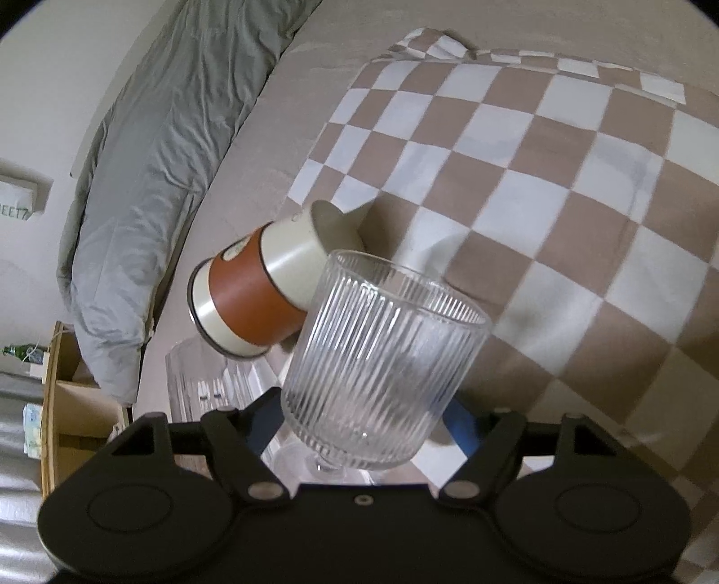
| more distant: the checkered cloth at (562, 189) or the spot at pixel (167, 123) | the spot at pixel (167, 123) |
| the spot at pixel (153, 366) depth estimate | 71.0 cm |
| camera depth of the spot at pixel (583, 179) | 12.4 cm |
| distant one of the spot at pixel (386, 369), the spot at pixel (427, 455) | the spot at pixel (427, 455) |
| the spot at pixel (583, 179) to the checkered cloth at (562, 189) dist | 1.2 cm |
| the spot at pixel (144, 132) depth | 60.9 cm |
| the spot at pixel (328, 94) depth value | 42.3 cm |
